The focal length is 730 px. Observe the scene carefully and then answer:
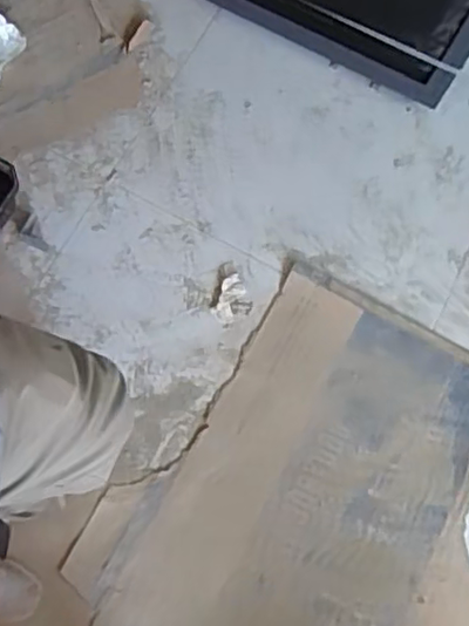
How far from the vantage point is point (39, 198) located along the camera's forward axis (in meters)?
1.597

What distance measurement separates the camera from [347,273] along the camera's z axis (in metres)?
1.632

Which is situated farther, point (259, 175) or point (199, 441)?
point (259, 175)

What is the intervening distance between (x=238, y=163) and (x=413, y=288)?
18.94 inches

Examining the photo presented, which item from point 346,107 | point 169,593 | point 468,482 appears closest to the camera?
point 169,593

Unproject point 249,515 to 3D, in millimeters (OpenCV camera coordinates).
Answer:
(22, 395, 1490)

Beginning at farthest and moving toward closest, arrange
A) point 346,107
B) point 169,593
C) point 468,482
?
point 346,107 → point 468,482 → point 169,593

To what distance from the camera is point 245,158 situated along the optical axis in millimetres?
1698

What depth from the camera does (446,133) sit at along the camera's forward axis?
1.778 meters

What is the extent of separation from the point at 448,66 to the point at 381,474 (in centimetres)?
90.7

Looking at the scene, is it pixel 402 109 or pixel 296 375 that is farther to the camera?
pixel 402 109

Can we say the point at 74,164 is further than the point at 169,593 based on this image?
Yes

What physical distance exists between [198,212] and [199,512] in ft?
2.115

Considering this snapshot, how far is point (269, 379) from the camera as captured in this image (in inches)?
61.01

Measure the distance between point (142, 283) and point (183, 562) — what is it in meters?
0.570

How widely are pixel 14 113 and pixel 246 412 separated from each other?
0.859m

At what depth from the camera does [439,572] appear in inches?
59.10

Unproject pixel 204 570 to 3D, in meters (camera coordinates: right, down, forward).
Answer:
(-0.064, 0.491, 1.449)

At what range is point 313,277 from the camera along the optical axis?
1.614 meters

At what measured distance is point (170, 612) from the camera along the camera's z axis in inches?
55.45

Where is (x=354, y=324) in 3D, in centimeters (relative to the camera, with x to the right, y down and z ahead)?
(24.9, 1.8, 160.2)

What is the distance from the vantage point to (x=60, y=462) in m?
0.787

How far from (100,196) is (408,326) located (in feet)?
2.414
